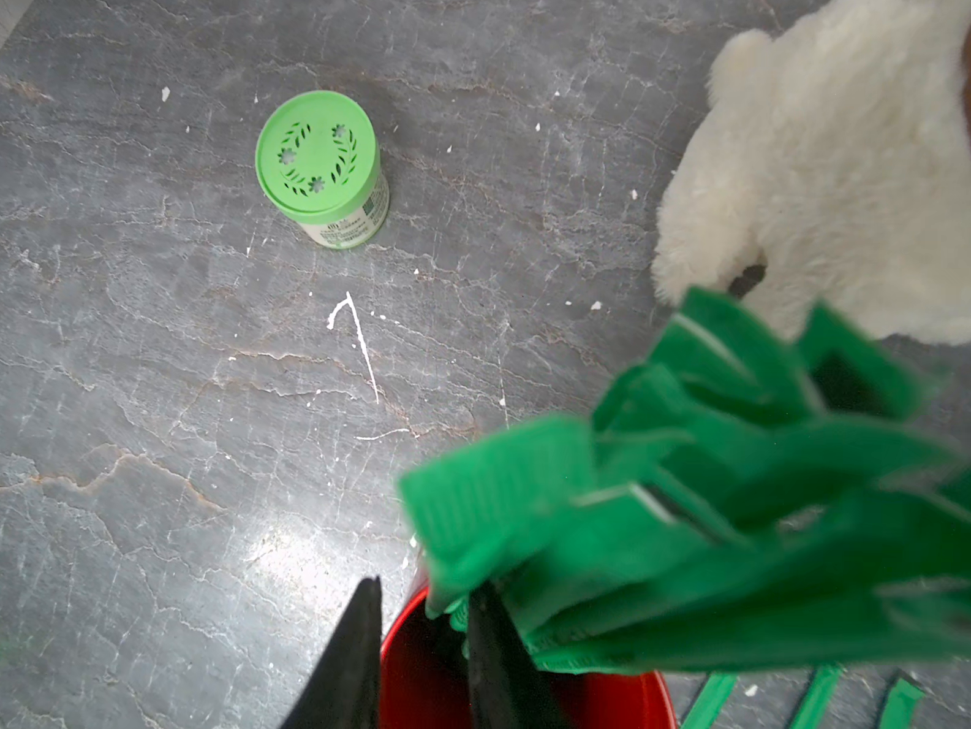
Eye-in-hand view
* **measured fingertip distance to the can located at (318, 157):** 20.8cm
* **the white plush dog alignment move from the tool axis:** right by 15.0cm; up by 7.6cm
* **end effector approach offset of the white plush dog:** 10.3cm
